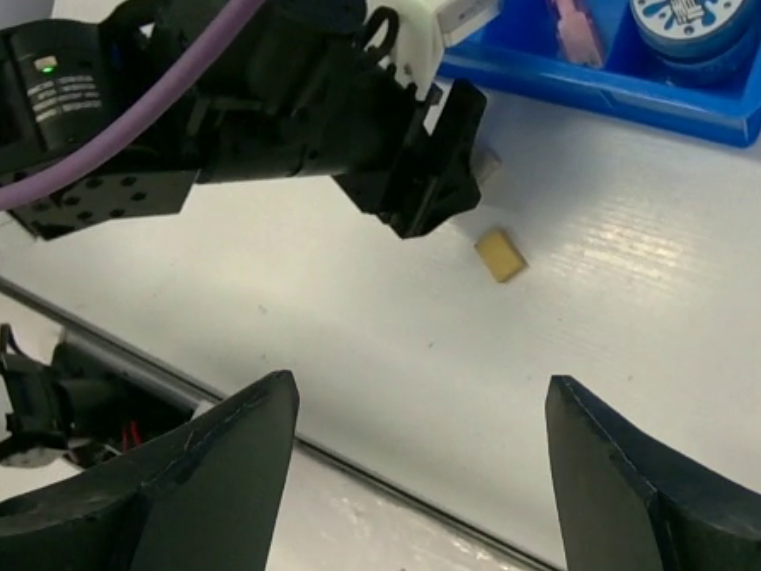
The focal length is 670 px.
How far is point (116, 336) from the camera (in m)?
0.655
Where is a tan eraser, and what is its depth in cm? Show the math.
Pixel: (503, 259)
Opposite edges: (485, 233), (514, 275)
Span in the image = √((514 - 485)² + (275 - 233)²) = 51 px
True span ≈ 3.6 cm
Depth = focal length × true span / span in the image = 670 × 3.6 / 51 = 47.3 cm
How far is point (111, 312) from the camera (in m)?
0.660
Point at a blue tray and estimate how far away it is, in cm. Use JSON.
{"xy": [509, 58], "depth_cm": 38.3}
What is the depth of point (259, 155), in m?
0.316
